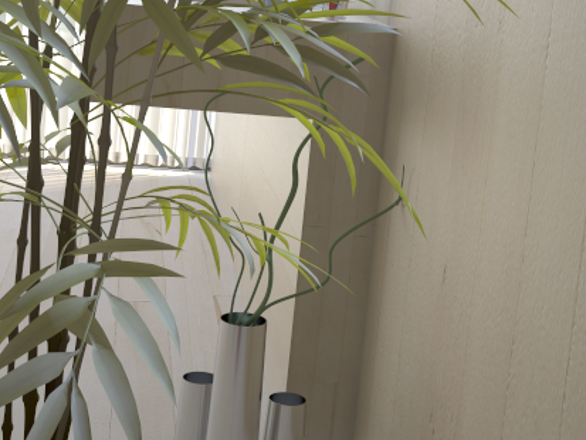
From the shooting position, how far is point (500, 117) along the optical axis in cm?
158

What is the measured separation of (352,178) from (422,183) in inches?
29.6

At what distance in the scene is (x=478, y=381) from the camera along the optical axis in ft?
5.28

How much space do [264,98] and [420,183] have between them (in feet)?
2.79

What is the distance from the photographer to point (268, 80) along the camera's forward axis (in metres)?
2.22

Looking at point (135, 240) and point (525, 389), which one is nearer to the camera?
point (135, 240)

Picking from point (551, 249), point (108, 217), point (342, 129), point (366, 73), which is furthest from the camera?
point (108, 217)

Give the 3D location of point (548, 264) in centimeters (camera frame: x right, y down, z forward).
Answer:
(28, 5, 137)

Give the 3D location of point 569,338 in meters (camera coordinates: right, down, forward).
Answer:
(0.28, 0.12, 1.30)

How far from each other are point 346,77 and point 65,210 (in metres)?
0.27

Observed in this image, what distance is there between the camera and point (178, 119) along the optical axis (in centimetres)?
470

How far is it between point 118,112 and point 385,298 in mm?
2671

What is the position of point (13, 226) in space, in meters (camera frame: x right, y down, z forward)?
(-0.82, 0.02, 3.75)

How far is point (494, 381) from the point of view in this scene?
154 cm

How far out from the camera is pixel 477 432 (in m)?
1.60

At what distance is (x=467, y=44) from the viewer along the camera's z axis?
1745mm

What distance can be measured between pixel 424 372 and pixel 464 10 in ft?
1.76

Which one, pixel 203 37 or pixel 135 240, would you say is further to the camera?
pixel 203 37

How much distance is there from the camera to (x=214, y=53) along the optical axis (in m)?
2.20

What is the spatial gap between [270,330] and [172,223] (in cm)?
140

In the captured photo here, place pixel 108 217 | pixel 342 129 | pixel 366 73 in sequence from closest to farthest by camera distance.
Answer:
pixel 342 129, pixel 366 73, pixel 108 217

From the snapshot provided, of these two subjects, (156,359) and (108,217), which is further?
(108,217)

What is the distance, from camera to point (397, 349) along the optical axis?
6.77ft
